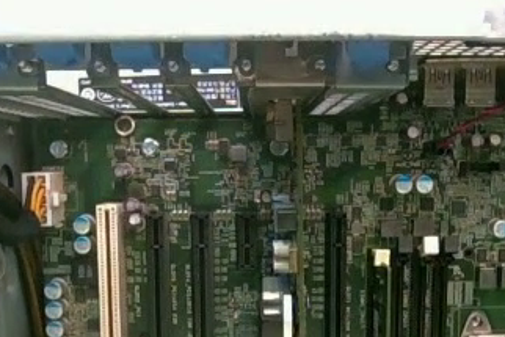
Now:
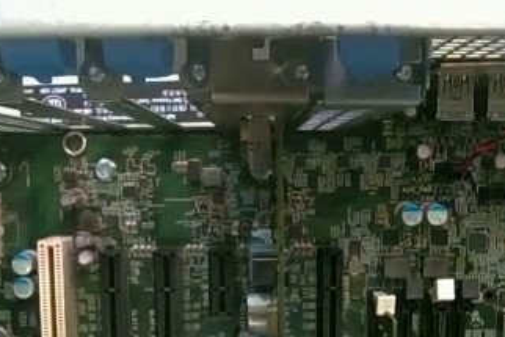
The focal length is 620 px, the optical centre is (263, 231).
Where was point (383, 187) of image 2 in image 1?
[380, 162]
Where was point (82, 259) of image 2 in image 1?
[132, 220]
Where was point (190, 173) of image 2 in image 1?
[220, 150]
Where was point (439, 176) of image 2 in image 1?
[426, 153]
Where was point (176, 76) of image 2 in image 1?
[229, 68]
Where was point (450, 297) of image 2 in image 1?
[435, 251]
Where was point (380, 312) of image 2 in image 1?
[377, 263]
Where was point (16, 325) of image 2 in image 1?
[75, 276]
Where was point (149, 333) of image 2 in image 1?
[185, 283]
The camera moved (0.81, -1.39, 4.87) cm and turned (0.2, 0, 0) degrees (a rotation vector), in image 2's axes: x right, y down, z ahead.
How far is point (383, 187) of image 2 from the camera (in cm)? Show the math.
In image 1: (380, 162)
Lens distortion: small
With the camera's turn undone = (380, 162) rotated by (-0.2, 0, 0) degrees = (380, 164)
Parallax in y = 164 - 187 = -23 px
Pixels from centre = 164 - 231 = -67 px
Depth = (focal length · move down - pixels from centre · move ahead) / parallax = (620 · (-1.39) - (-67) · 4.87) / (-23) = (-861.8 - (-326.29)) / (-23) = -535.51 / (-23) = 23.3 cm
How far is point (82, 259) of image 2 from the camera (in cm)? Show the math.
In image 1: (132, 220)
Lens distortion: small
With the camera's turn undone = (132, 220) rotated by (-0.2, 0, 0) degrees = (132, 222)
Parallax in x = 132 - 82 = 50 px
Pixels from centre = 132 - 263 = -131 px
Depth = (focal length · move right - pixels from centre · move ahead) / parallax = (620 · 0.81 - (-131) · 4.87) / 50 = (502.2 - (-637.97)) / 50 = 1140.17 / 50 = 22.8 cm
